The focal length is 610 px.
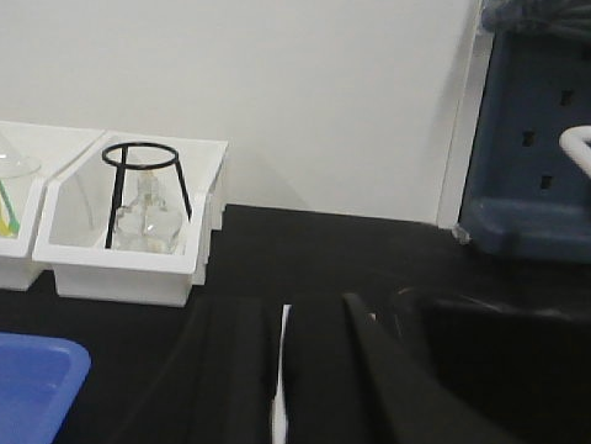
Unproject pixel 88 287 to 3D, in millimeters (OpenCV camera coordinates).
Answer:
(-206, 65, 605)

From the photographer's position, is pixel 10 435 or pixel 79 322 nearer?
pixel 10 435

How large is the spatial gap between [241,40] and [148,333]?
39.3cm

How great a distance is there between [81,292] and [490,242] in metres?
0.466

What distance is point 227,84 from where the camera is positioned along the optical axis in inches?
31.02

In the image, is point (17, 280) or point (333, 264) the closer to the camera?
point (17, 280)

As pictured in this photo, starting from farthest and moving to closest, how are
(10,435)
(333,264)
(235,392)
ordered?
1. (333,264)
2. (10,435)
3. (235,392)

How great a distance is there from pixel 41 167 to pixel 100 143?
99 millimetres

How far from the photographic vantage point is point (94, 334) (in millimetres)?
560

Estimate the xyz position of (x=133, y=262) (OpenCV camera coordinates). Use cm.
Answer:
(-15.2, 3.8, 57.2)

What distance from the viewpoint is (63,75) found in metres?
0.792

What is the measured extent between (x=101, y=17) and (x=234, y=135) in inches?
8.92

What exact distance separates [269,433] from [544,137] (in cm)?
77.0

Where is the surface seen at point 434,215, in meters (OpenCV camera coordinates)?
(0.190, -0.010, 0.852)

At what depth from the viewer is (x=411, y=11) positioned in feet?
2.437

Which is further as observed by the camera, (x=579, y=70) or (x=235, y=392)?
(x=579, y=70)

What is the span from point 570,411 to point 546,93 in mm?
364

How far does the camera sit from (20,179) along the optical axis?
634 mm

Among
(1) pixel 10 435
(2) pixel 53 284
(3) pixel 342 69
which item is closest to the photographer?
(1) pixel 10 435

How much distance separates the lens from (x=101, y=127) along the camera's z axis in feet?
2.686

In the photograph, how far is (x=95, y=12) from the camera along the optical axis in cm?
75.7

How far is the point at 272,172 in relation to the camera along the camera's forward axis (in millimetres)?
836

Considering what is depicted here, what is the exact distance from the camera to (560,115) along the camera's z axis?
0.756 metres
